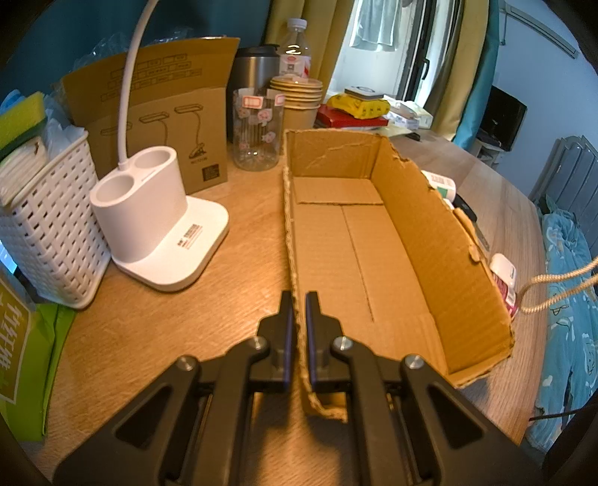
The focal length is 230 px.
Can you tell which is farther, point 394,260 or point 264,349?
point 394,260

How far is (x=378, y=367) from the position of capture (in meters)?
0.07

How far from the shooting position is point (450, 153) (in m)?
0.47

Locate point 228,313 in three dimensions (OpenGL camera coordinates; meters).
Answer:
(-0.049, -0.052, -0.154)

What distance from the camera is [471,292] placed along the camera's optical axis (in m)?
0.12

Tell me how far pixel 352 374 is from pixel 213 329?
11.1cm

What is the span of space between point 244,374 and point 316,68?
505 mm

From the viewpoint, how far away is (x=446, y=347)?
0.14 meters

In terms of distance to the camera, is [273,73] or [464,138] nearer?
[273,73]

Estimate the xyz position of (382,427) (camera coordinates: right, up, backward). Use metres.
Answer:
(0.022, -0.047, -0.041)

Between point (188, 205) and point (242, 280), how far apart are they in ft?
0.33

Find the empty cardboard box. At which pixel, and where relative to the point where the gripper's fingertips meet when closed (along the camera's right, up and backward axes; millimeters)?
(411, 224), offset (110, 51, -70)

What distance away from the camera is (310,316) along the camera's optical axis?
0.10 metres

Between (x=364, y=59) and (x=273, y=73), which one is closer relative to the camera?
(x=273, y=73)

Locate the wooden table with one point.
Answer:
[232,209]

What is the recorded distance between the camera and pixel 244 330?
14.7 cm

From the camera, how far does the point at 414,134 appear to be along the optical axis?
491 mm

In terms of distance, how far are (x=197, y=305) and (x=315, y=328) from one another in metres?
0.10

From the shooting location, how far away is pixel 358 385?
0.06 metres
